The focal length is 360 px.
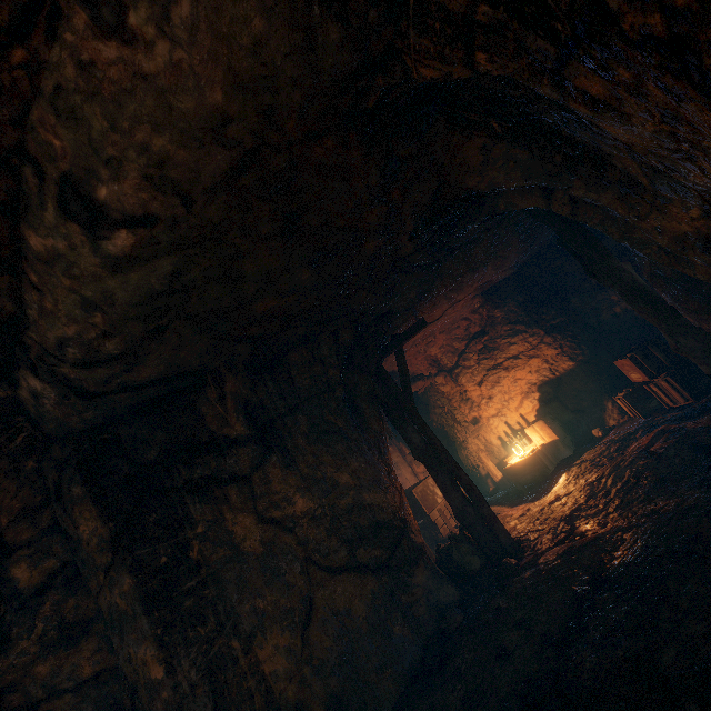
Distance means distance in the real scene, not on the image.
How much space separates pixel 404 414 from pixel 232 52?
18.8 feet

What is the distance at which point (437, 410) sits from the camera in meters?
11.0

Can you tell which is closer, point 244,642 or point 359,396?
point 244,642

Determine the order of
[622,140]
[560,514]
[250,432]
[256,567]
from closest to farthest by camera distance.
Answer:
1. [622,140]
2. [256,567]
3. [250,432]
4. [560,514]

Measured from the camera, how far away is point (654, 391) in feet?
23.5

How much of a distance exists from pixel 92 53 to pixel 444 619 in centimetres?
694

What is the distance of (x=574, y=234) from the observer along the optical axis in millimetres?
5730

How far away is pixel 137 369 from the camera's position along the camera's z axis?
3740 millimetres

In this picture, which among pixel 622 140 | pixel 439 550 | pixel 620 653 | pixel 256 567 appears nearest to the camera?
pixel 622 140

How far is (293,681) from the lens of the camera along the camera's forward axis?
3.49 meters

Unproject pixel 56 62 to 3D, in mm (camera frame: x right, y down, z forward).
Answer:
(-1791, -1751, 2127)

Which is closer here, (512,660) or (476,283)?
(512,660)

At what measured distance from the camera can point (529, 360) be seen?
9836 mm

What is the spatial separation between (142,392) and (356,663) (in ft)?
13.0

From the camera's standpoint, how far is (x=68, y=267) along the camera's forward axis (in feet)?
9.25

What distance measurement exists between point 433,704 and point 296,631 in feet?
5.44

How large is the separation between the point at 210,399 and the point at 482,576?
5226mm

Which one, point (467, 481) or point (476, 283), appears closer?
point (467, 481)

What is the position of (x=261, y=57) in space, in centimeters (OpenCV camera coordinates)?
(-55, -175, 209)

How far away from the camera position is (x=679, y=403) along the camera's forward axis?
269 inches

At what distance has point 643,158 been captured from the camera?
2.63m

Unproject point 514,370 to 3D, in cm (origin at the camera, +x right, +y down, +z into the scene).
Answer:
(454, 43, 1012)

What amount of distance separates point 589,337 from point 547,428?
254 centimetres
